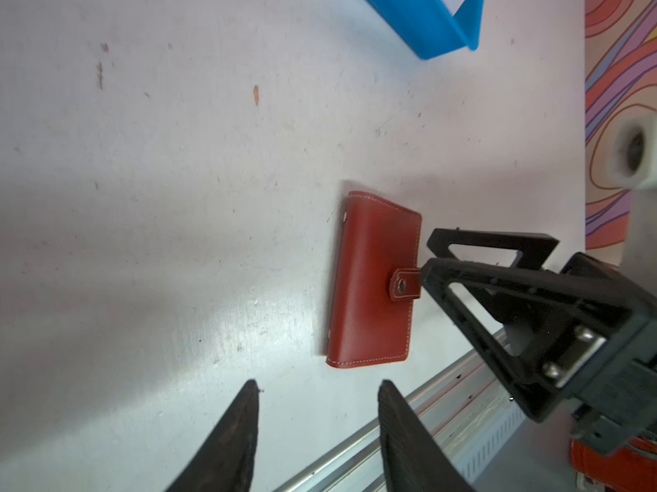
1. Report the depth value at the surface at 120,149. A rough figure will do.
11 centimetres
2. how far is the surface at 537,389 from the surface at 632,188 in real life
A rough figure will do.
10 centimetres
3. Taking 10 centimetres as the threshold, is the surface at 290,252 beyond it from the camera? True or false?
true
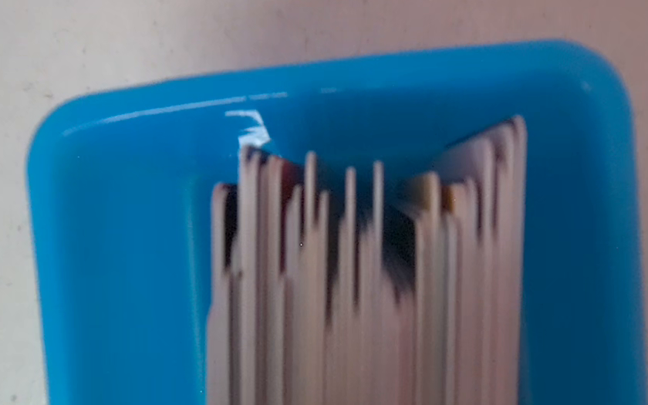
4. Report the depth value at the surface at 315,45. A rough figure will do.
12 centimetres
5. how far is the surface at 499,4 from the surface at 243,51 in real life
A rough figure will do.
6 centimetres
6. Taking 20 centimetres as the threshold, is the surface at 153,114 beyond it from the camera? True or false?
false
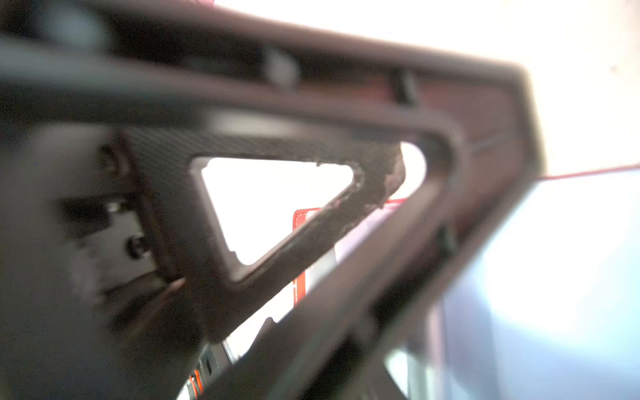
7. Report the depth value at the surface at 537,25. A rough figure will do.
7 centimetres
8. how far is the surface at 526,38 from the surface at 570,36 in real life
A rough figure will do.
1 centimetre
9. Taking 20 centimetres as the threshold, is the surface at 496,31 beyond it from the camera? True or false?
false
